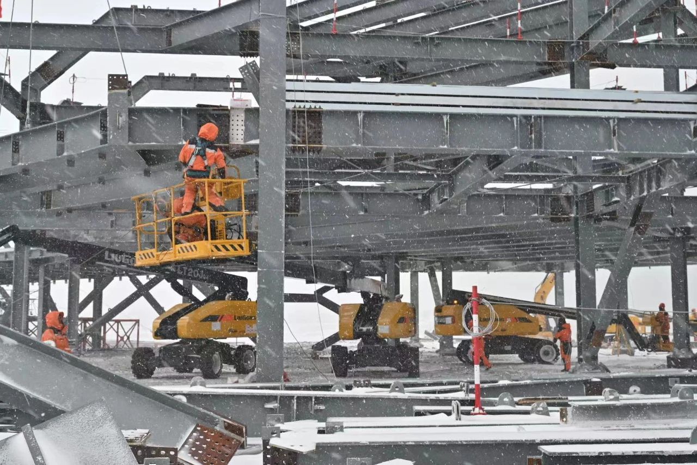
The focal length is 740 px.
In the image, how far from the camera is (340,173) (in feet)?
56.7

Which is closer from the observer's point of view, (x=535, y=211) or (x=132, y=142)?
(x=132, y=142)

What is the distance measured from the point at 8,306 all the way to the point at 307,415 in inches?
802

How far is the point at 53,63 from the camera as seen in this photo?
19.3 m

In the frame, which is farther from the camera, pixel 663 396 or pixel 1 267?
pixel 1 267

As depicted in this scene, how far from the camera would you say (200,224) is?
1314 centimetres

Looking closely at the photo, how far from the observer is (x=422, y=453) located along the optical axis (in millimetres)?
5754

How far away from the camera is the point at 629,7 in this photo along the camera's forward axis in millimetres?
13555

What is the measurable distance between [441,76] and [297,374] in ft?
30.6

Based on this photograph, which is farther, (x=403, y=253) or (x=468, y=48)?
(x=403, y=253)

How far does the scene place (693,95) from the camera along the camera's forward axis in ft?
45.6

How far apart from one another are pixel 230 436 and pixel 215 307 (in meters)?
14.2

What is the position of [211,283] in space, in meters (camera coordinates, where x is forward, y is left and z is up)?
(20.25, 3.76, -1.38)

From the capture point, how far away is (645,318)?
3828 cm

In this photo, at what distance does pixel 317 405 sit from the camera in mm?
9930

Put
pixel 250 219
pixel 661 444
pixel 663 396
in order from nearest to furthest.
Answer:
pixel 661 444, pixel 663 396, pixel 250 219

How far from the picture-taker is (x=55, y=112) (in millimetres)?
18641

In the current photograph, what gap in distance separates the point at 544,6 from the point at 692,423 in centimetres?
1505

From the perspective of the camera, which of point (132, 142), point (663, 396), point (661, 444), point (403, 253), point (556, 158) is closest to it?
point (661, 444)

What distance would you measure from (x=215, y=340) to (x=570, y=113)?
11786mm

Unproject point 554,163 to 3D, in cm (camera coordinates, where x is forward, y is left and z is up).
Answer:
(1641, -457, 152)

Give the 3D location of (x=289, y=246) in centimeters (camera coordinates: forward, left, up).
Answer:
(2575, 205, -47)

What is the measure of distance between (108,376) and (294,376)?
49.5ft
